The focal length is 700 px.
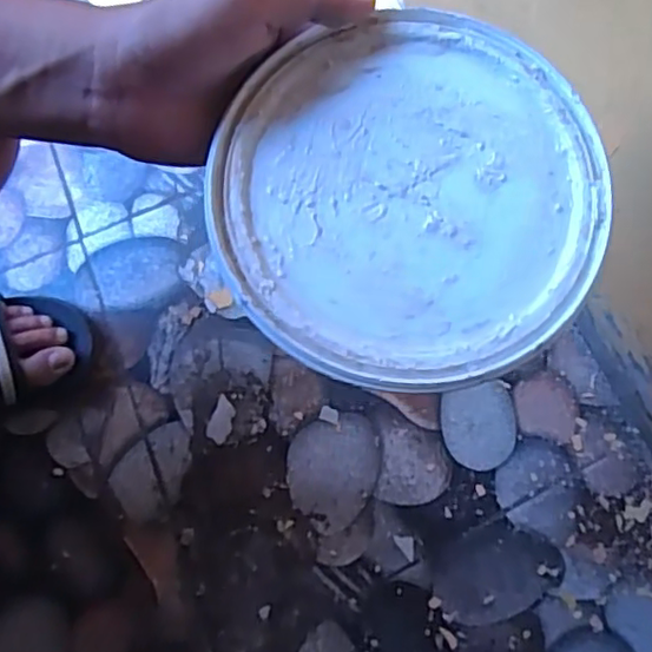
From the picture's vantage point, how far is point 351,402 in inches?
25.64

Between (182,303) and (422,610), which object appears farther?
(182,303)

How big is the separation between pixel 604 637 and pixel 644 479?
5.00 inches

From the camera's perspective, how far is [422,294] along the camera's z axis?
0.303 m

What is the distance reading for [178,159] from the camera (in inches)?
13.19

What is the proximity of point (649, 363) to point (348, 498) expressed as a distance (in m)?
0.276

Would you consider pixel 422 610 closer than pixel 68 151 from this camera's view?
Yes

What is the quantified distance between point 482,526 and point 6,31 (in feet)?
1.675

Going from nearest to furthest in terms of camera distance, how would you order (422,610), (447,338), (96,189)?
1. (447,338)
2. (422,610)
3. (96,189)

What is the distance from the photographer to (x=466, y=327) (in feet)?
0.980

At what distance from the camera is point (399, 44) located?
0.322 meters

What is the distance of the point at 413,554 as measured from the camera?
0.617 metres

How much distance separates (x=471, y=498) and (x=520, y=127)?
0.393m

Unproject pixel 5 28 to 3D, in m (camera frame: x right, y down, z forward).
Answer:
(-0.131, -0.123, 0.287)

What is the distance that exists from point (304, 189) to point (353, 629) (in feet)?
1.379

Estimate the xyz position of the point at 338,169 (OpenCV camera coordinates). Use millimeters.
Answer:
(6, -73, 314)

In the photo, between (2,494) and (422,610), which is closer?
(422,610)

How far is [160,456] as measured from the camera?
2.169ft

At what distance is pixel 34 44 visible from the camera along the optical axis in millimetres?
287

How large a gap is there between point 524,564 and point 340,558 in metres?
0.152

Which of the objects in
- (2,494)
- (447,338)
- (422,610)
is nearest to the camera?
(447,338)

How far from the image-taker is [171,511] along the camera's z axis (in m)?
0.647

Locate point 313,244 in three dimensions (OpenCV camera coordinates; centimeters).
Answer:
(-0.5, -3.7, 30.8)
